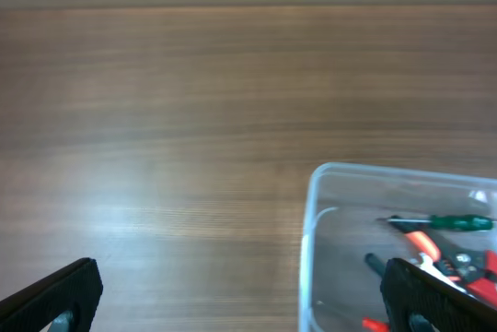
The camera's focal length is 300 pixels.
Operator: Is the separation between the green handle at (461, 222) and the tool tip below 60 centimetres?
Robot: Yes
Operator: To get my fingers lined up with the red pliers at (474, 267), which way and how far do I move sideways?
Robot: From here, 25.4 centimetres right.
Operator: What's the along-axis gap between the gripper tips and the red pliers at (474, 267)?
Robot: Estimated 17.5 centimetres.
